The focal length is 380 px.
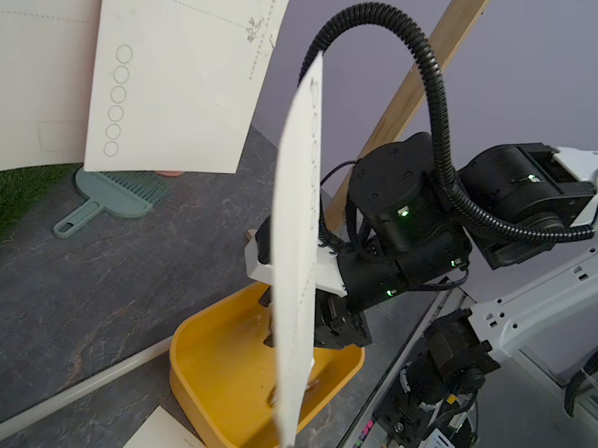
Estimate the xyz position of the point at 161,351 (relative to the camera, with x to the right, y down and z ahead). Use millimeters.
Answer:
(-160, 140, 422)

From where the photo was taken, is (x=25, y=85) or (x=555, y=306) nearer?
(x=25, y=85)

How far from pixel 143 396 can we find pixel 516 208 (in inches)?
15.41

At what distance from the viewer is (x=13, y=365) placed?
360 millimetres

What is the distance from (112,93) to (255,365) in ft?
1.26

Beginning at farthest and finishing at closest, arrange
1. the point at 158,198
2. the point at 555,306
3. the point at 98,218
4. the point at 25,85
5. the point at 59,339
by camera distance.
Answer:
the point at 158,198 > the point at 98,218 > the point at 555,306 > the point at 59,339 > the point at 25,85

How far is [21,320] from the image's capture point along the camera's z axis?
0.39m

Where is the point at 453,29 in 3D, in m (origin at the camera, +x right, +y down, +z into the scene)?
(0.134, -0.159, 0.362)

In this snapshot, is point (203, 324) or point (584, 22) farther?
point (584, 22)

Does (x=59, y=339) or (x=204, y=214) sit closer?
(x=59, y=339)

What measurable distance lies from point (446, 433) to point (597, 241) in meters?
0.31

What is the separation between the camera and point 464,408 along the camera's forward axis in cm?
56.8

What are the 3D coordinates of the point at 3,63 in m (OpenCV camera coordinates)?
(-0.119, -0.060, 0.150)

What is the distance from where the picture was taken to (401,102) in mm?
410

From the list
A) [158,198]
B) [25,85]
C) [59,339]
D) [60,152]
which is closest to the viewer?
[25,85]

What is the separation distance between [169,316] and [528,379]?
659 millimetres

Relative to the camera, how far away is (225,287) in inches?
21.73

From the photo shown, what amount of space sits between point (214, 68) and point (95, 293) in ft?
1.21

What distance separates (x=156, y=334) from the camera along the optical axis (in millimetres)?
452

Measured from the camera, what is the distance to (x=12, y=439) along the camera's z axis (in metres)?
0.32

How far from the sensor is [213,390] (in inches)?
17.04

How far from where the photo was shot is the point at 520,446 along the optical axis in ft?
1.95

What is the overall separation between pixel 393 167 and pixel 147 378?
341 mm
